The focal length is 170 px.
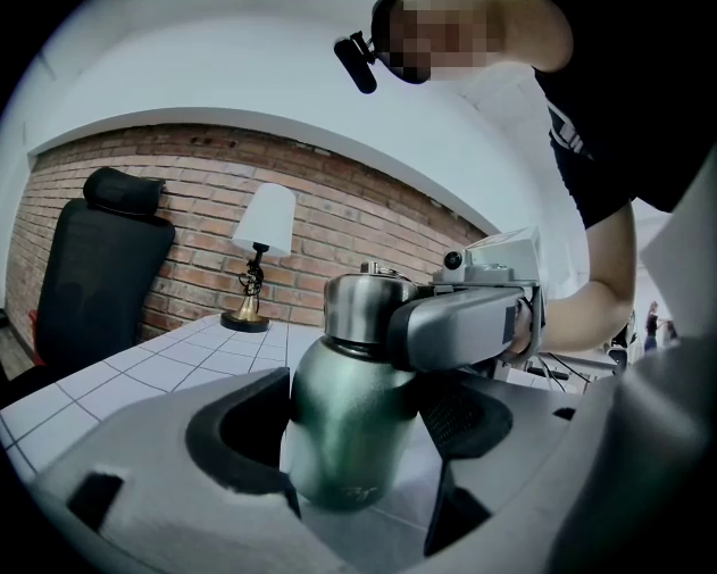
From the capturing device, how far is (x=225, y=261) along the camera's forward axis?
0.48 metres

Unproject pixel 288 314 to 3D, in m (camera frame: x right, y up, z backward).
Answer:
(-0.240, -0.094, -0.555)

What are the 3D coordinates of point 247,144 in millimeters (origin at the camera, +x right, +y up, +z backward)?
(-443, 567, -487)

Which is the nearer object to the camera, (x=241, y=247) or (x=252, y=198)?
(x=252, y=198)

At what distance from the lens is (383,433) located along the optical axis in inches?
3.01

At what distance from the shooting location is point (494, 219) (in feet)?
2.71

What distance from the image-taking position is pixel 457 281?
0.463 feet

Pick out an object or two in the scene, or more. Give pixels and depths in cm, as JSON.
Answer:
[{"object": "bottle", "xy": [346, 393], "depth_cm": 7.7}]

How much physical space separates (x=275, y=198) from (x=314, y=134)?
0.35m

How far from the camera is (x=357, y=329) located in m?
0.08

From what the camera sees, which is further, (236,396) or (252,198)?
(252,198)

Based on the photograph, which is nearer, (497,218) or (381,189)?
(381,189)

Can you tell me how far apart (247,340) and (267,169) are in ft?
1.99

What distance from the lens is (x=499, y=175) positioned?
870 mm

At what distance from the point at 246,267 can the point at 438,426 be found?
615 mm

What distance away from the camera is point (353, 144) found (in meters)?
0.53

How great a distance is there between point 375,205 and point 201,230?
2.215ft

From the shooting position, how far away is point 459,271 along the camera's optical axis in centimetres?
14.1
